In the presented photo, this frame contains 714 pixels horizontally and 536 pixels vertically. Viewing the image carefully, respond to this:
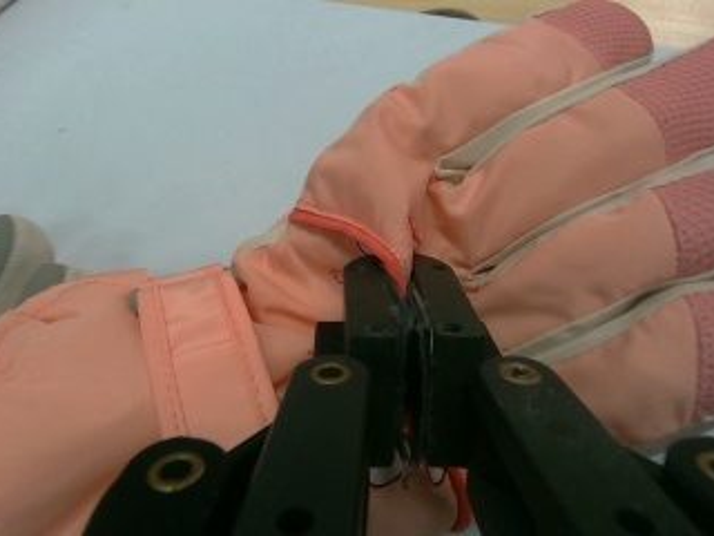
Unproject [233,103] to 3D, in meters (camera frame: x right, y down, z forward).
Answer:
(-0.061, -0.080, 0.236)

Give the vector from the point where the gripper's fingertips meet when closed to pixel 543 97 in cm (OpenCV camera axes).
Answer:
(3.7, -4.7, 0.3)

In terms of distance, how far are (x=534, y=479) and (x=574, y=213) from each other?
7.0cm

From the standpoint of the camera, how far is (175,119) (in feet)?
0.774

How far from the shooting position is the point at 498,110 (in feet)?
0.384

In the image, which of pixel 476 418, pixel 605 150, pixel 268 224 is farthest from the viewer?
pixel 268 224

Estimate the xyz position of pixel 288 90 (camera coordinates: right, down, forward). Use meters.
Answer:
(-0.033, -0.086, 0.235)

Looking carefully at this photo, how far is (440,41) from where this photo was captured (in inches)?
9.30

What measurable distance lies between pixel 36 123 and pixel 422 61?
7.94 inches

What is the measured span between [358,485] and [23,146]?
26.9 cm

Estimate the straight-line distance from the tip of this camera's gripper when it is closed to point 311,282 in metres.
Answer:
0.023

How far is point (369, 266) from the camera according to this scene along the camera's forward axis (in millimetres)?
105

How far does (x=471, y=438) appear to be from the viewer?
3.02 inches

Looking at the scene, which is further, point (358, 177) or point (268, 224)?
point (268, 224)

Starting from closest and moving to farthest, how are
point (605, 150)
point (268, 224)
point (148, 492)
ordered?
1. point (148, 492)
2. point (605, 150)
3. point (268, 224)

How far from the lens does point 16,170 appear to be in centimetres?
23.4

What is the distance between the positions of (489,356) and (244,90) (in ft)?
0.678

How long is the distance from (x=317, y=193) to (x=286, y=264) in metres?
0.020

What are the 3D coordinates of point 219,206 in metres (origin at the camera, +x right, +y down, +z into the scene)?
(-0.058, -0.026, 0.202)

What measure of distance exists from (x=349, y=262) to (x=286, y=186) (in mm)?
103

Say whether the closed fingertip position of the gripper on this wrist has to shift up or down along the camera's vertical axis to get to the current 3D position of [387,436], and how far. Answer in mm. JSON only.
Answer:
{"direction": "down", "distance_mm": 22}

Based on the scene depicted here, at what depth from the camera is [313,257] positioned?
0.400 feet

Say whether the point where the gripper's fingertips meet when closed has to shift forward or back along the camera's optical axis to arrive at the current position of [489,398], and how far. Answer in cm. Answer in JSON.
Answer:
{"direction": "back", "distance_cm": 4.6}

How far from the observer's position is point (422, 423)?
0.261 ft

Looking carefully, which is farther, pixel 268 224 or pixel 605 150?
pixel 268 224

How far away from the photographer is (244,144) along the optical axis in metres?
0.220

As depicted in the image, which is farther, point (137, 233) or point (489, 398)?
point (137, 233)
